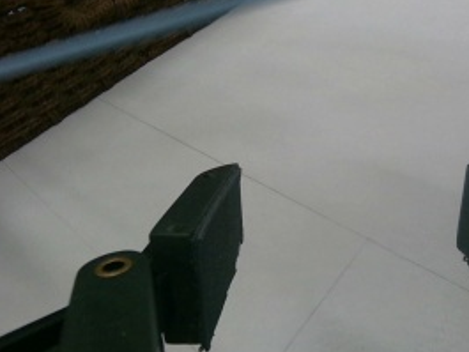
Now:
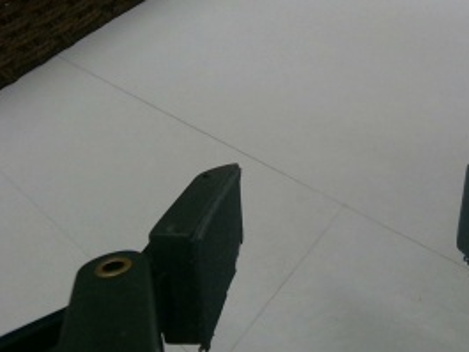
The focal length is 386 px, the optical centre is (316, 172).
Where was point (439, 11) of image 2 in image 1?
[453, 51]
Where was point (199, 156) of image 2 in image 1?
hidden
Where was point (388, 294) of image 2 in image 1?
[411, 324]
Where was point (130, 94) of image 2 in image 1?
[164, 133]
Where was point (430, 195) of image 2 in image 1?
[449, 229]
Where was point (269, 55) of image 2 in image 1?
[293, 95]
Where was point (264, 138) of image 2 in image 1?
[290, 175]
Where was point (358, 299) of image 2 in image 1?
[383, 329]
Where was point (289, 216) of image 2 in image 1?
[315, 249]
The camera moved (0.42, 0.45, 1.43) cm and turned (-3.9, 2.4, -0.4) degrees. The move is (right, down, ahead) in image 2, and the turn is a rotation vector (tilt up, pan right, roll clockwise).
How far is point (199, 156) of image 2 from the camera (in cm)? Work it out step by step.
Match in image 1: hidden, so can't triangulate
Depth ~ 22.5 cm
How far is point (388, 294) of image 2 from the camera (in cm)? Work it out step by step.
Match in image 1: (411, 324)
Lens distortion: small
Without the rotation = (411, 324) rotated by (3.9, -2.4, 0.4) degrees = (391, 294)
Shift in x = 391 - 388 = 3 px, too small to triangulate
Depth ~ 15.9 cm
